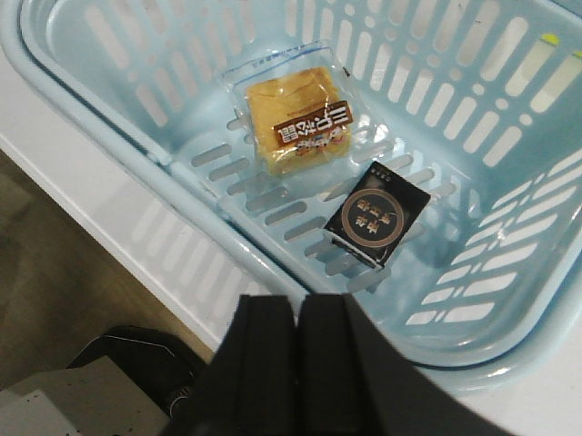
Query: how far away is the spot at pixel [551, 396] from the camera in this shot
(in inches) Return JSON.
Result: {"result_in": 13.2}
Query: How far from the camera would you say the spot at pixel [494, 223] is in inches? Return JSON.
Result: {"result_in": 12.5}
Query: How far from the camera would you say the spot at pixel [524, 34] is in inches? Return JSON.
Result: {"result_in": 10.5}
Query: Tell me: the spot at pixel [435, 24] or the spot at pixel [302, 396], which is nearer the camera? Return JSON.
Result: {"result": "spot at pixel [302, 396]"}
